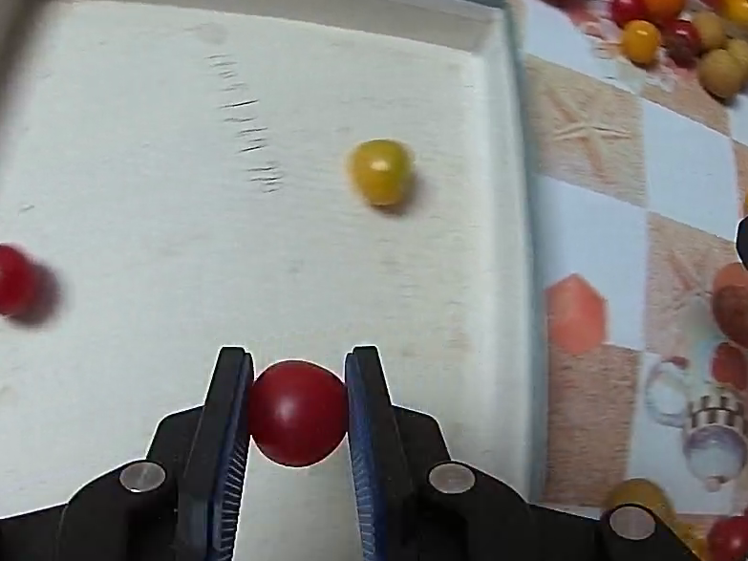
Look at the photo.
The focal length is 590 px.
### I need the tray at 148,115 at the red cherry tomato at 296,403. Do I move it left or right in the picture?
right

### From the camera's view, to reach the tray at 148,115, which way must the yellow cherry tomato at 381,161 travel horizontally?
left

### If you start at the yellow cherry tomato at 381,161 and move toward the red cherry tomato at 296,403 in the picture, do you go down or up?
down

